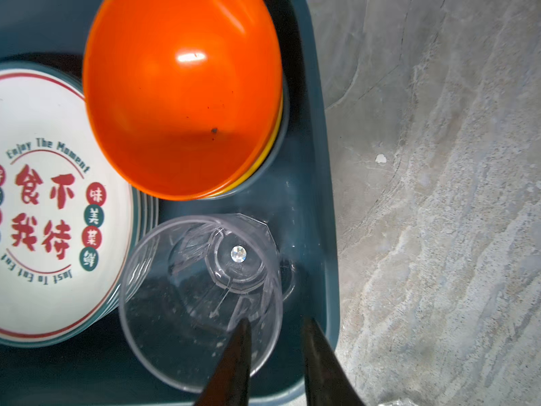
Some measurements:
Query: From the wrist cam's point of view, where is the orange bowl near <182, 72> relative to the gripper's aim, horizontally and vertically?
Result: left by 5.6 cm, up by 9.0 cm
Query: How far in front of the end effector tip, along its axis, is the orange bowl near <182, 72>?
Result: 9.8 cm
